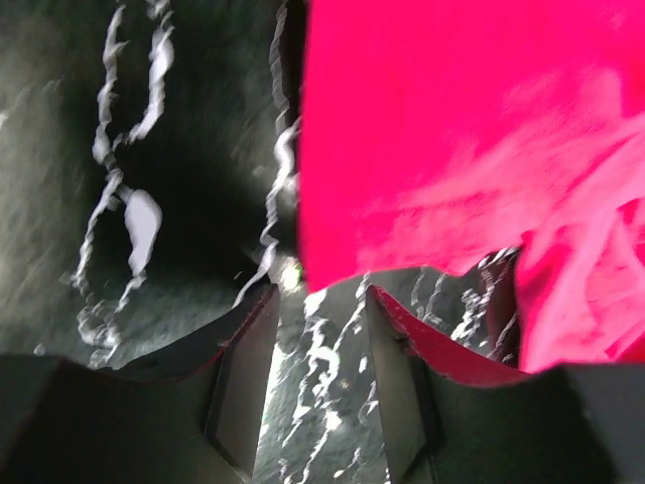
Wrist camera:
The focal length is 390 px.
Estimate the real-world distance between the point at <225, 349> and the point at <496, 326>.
21.9 cm
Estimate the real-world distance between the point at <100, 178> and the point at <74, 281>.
3.3 cm
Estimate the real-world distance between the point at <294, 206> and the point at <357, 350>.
9.0 cm
